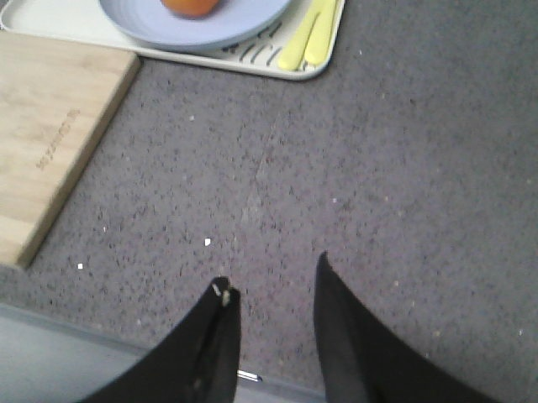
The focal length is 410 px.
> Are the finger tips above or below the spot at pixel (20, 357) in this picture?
above
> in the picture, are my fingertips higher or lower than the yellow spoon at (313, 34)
lower
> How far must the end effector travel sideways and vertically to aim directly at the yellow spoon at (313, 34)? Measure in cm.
right by 4.3, up by 7.3
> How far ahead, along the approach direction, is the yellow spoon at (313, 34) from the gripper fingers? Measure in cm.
36.5
